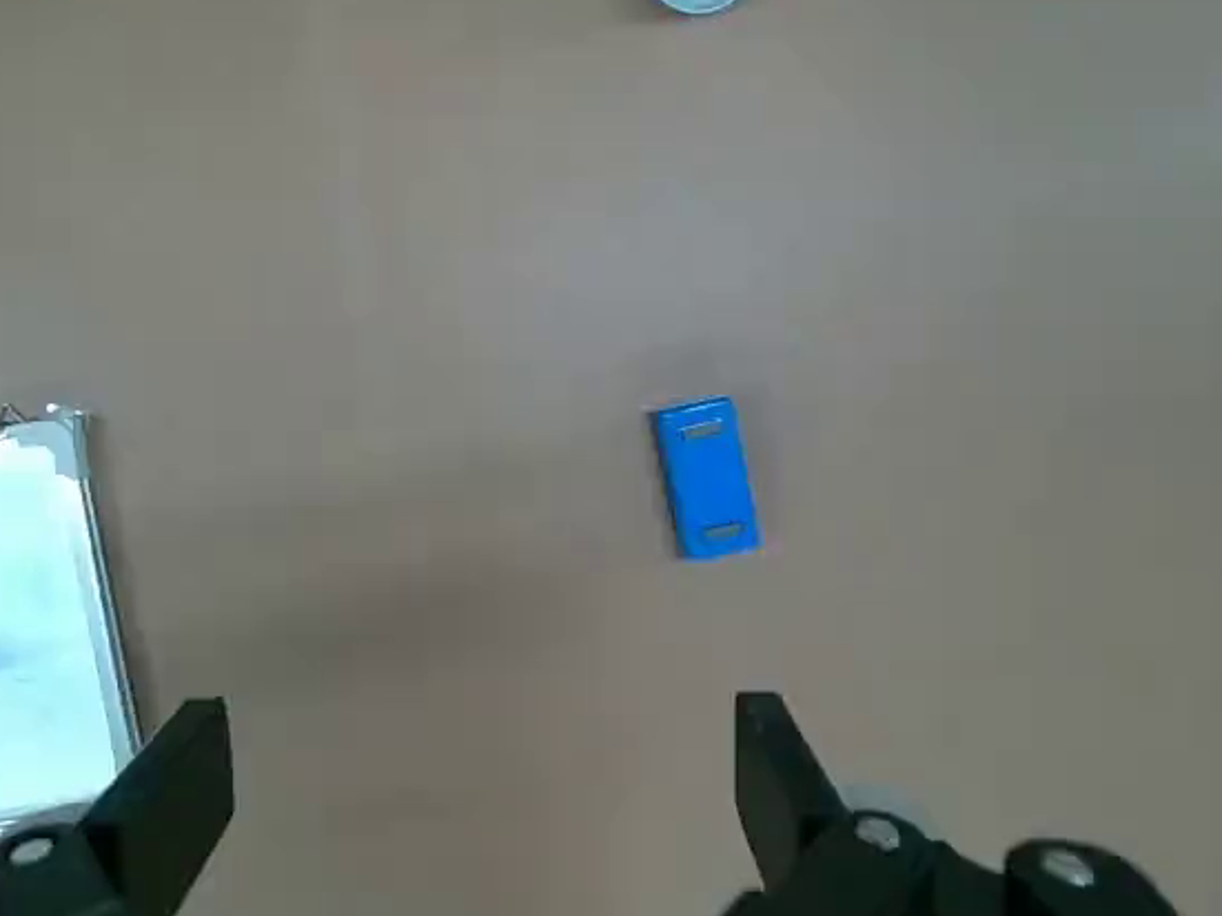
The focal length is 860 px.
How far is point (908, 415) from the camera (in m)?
0.625
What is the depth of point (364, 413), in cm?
62.3
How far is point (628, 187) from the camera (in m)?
0.615
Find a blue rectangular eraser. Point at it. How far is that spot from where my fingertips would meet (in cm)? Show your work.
Where the fingertips would meet: at (490, 699), depth ≈ 15.6 cm
Blue rectangular eraser: at (699, 440), depth ≈ 59.5 cm
Forward = object depth − fingertip depth = 59.5 − 15.6 = 43.9 cm
Right of the fingertips ≈ 12.1 cm
Down from the fingertips ≈ -2.6 cm
Total distance = √(forward² + right² + down²) = √(43.9² + 12.1² + (-2.6)²) = 45.6 cm
